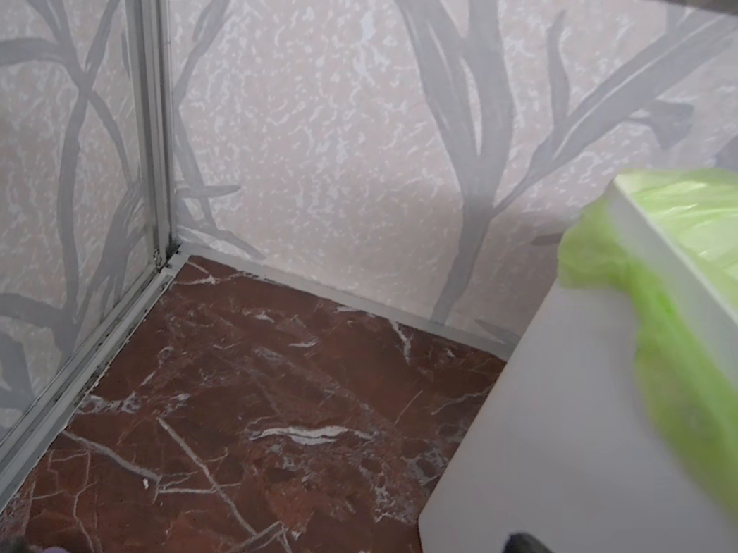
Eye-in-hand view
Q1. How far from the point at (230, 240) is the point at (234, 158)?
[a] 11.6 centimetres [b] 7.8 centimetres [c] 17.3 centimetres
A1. a

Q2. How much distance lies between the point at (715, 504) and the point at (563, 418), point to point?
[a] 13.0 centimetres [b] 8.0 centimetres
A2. b

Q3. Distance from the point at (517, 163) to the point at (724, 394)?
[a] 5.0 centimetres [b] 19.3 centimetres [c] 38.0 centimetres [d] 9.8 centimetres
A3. c

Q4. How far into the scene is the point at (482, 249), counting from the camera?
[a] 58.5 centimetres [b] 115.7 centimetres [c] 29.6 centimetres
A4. a

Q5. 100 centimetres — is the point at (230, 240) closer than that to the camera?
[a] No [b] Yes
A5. b

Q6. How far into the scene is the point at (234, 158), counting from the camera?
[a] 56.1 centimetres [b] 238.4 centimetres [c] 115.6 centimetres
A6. a

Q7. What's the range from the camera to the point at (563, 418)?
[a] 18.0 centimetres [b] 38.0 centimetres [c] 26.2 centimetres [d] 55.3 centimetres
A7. c

